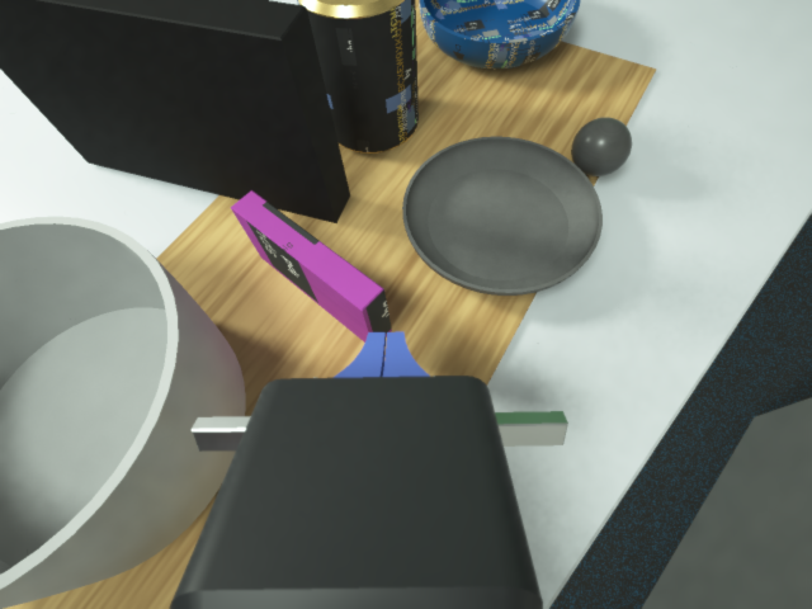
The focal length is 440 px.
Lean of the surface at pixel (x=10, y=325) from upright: 4°
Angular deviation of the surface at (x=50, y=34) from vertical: 0°
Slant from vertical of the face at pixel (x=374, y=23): 0°
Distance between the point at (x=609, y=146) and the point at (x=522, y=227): 78 millimetres
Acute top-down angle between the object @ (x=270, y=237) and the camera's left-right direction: 41°
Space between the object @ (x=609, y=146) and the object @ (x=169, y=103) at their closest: 163 millimetres
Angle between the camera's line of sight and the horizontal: 63°
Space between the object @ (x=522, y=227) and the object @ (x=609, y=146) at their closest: 4 millimetres
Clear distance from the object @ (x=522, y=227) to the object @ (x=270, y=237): 44 millimetres
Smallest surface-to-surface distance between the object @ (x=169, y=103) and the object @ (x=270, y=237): 27 millimetres
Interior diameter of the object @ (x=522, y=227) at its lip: 128 millimetres
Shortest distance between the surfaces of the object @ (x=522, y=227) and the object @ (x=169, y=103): 44 millimetres
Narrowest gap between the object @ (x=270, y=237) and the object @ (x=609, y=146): 179 millimetres
